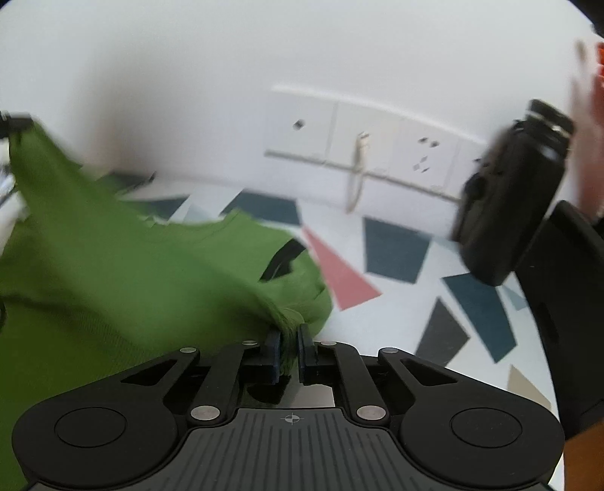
point column 321, row 41 distance to camera = 261 millimeters.
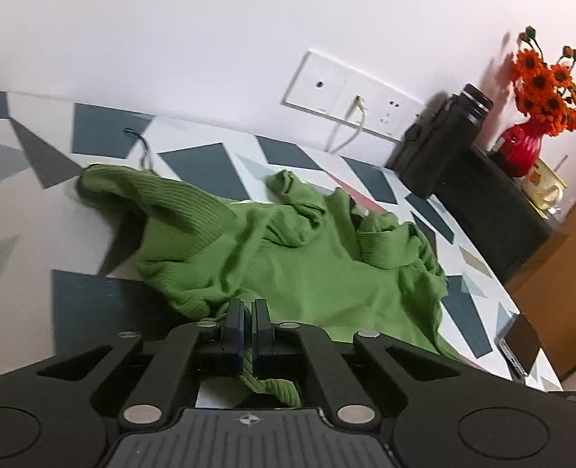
point column 435, row 70 distance to camera = 599 millimeters.
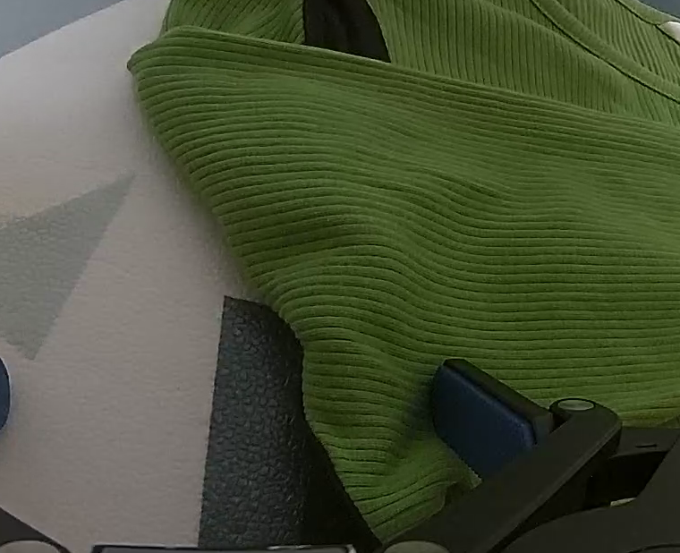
point column 500, row 314 distance to camera = 168 millimeters.
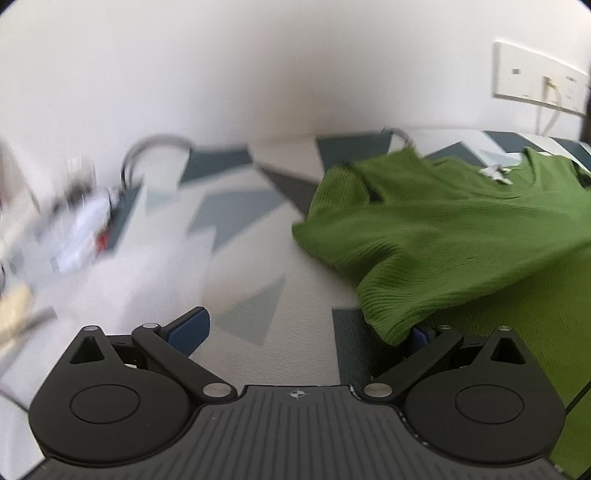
point column 321, row 97 distance to camera = 330 millimeters.
